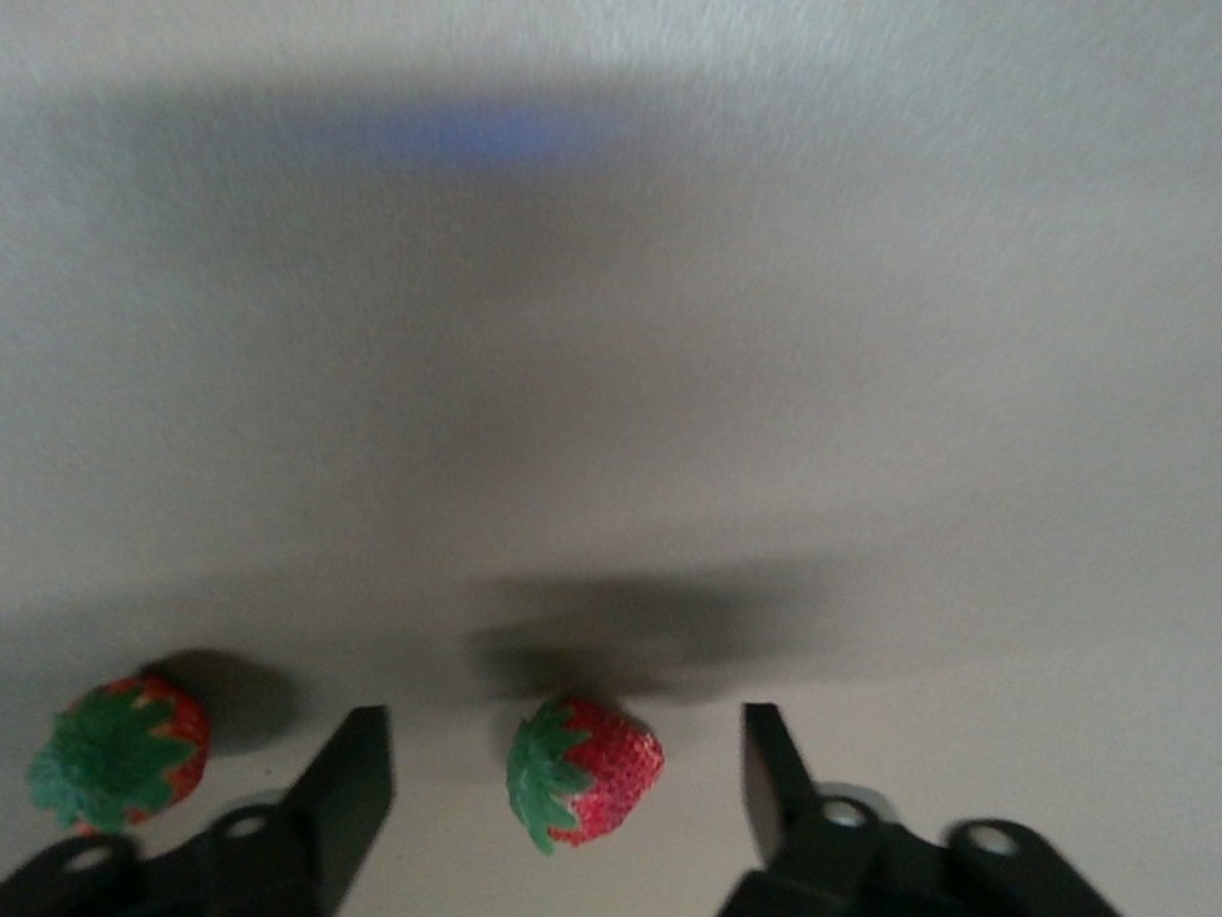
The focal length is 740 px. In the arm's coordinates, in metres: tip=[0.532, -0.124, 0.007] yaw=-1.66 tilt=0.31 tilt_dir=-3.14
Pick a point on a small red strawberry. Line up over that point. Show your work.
Small red strawberry: pixel (583, 763)
Where the gripper would land: (567, 717)
Gap right in the image ≈ 0.004 m
Gap up in the image ≈ -0.007 m
Image right, in the arm's axes = (cos(yaw), sin(yaw)) = (cos(-1.66), sin(-1.66)) = (-0.089, -0.996)
Image up, in the arm's axes = (-sin(yaw), cos(yaw)) = (0.996, -0.089)
Move = gap right * image right + gap up * image up = 0.004 * (-0.089, -0.996) + (-0.007) * (0.996, -0.089) = (-0.007, -0.003) m
Target = tip + move = (0.532, -0.124) + (-0.007, -0.003) = (0.525, -0.127) m
Length of the move = sqrt((-0.007)^2 + (-0.003)^2) = 0.008 m
Already lined up (within 0.02 m)? 0.008 < 0.02, so yes
